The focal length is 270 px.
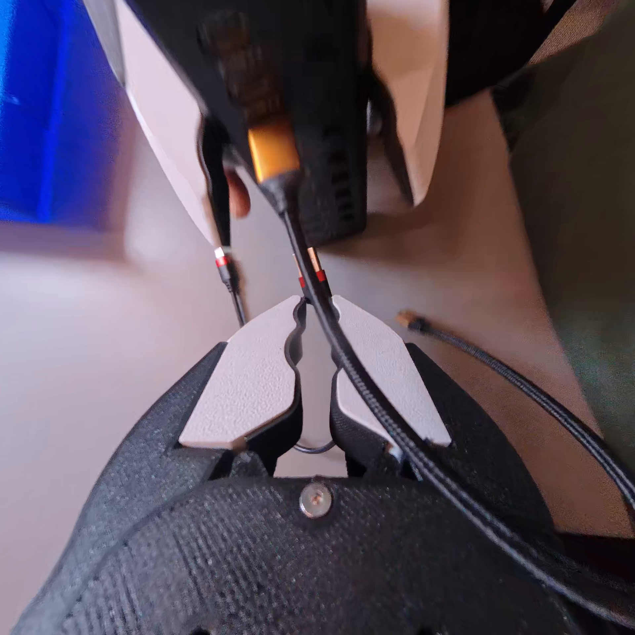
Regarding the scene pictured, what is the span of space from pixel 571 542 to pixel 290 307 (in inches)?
9.94

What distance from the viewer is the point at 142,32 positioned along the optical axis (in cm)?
8.0

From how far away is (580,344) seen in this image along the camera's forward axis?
0.602 ft

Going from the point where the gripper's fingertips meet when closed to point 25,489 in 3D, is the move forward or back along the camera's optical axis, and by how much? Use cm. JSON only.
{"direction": "forward", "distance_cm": 4.7}

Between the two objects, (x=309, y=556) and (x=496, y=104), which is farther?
(x=496, y=104)

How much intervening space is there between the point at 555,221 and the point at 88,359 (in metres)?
0.343

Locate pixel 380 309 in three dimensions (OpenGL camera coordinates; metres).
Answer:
(0.047, 0.006, -0.197)

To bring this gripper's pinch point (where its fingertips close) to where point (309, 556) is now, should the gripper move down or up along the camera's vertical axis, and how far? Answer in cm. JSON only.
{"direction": "down", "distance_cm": 4.8}

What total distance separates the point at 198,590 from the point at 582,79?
0.908 feet

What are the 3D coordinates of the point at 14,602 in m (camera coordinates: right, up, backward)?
(-0.213, -0.200, -0.187)

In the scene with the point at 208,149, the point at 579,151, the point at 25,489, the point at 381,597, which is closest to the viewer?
the point at 381,597

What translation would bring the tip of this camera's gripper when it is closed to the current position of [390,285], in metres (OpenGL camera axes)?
(0.055, 0.015, -0.054)

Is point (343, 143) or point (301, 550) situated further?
point (343, 143)

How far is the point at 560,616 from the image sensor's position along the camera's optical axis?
39 mm

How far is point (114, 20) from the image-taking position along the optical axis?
80 millimetres

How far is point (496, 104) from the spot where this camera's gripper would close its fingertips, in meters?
0.234

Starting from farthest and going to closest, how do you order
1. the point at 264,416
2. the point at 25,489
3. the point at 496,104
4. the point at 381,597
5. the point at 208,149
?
the point at 496,104
the point at 25,489
the point at 208,149
the point at 264,416
the point at 381,597

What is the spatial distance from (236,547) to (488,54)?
0.301 meters

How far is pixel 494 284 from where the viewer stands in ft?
0.647

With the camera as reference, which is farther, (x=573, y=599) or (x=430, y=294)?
(x=430, y=294)

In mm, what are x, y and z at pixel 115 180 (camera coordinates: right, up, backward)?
(-155, 105, -204)

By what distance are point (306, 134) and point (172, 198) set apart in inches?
6.21

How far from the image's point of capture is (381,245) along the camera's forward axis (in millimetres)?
200

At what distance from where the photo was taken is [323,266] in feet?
0.655

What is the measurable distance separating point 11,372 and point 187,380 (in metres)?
0.221

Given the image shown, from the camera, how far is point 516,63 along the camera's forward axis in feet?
0.653

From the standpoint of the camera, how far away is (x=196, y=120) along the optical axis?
0.281 ft
